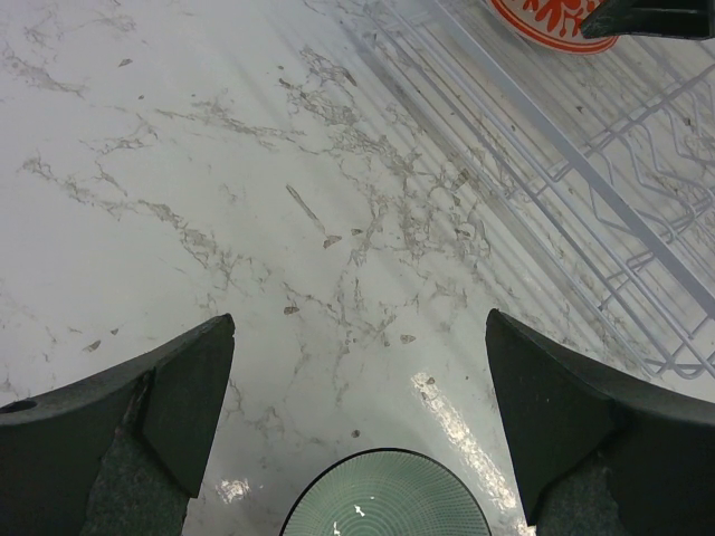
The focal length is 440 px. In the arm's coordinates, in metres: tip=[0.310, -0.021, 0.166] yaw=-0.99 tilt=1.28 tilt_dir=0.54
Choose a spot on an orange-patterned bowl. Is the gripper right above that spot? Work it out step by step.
Orange-patterned bowl: at (550, 22)
Going straight down, the gripper lands at: (329, 387)
Error right in the picture ~ 0.194 m
Error up in the picture ~ 0.326 m
Picture right, in the arm's axes = (cos(yaw), sin(yaw)) = (cos(-0.99), sin(-0.99)) = (0.549, -0.836)
Picture up, in the arm's axes = (-sin(yaw), cos(yaw)) = (0.836, 0.549)
Move = error right * picture right + error up * picture up = 0.194 * (0.549, -0.836) + 0.326 * (0.836, 0.549) = (0.379, 0.017) m
Target = tip + move = (0.310, -0.021) + (0.379, 0.017) = (0.689, -0.004) m
Distance to move = sqrt(0.379**2 + 0.017**2) = 0.379 m
Lined up (within 0.02 m)? 0.379 >= 0.02, so no
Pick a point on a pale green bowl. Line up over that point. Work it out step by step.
Pale green bowl: at (383, 491)
Going straight down, the gripper lands at: (329, 387)
Error right in the picture ~ 0.033 m
Error up in the picture ~ -0.063 m
Picture right, in the arm's axes = (cos(yaw), sin(yaw)) = (cos(-0.99), sin(-0.99)) = (0.549, -0.836)
Picture up, in the arm's axes = (-sin(yaw), cos(yaw)) = (0.836, 0.549)
Move = error right * picture right + error up * picture up = 0.033 * (0.549, -0.836) + (-0.063) * (0.836, 0.549) = (-0.035, -0.062) m
Target = tip + move = (0.310, -0.021) + (-0.035, -0.062) = (0.275, -0.083) m
Distance to move = sqrt((-0.035)**2 + (-0.062)**2) = 0.071 m
Already lined up (within 0.02 m)? 0.071 >= 0.02, so no
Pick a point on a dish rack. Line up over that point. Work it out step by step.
Dish rack: at (589, 147)
Going straight down, the gripper lands at: (329, 387)
Error right in the picture ~ 0.242 m
Error up in the picture ~ 0.225 m
Picture right, in the arm's axes = (cos(yaw), sin(yaw)) = (cos(-0.99), sin(-0.99)) = (0.549, -0.836)
Picture up, in the arm's axes = (-sin(yaw), cos(yaw)) = (0.836, 0.549)
Move = error right * picture right + error up * picture up = 0.242 * (0.549, -0.836) + 0.225 * (0.836, 0.549) = (0.321, -0.079) m
Target = tip + move = (0.310, -0.021) + (0.321, -0.079) = (0.631, -0.100) m
Distance to move = sqrt(0.321**2 + (-0.079)**2) = 0.331 m
Already lined up (within 0.02 m)? 0.331 >= 0.02, so no
